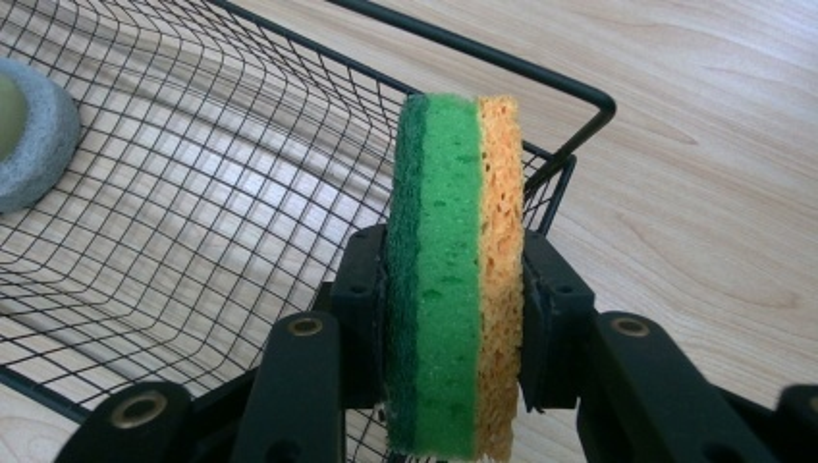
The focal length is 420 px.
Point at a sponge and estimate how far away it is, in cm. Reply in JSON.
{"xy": [37, 110], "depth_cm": 20.6}
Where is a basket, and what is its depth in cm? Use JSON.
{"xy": [178, 245], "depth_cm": 21.4}
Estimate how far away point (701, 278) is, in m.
0.212
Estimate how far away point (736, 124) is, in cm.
22.9
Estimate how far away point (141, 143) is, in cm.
22.5
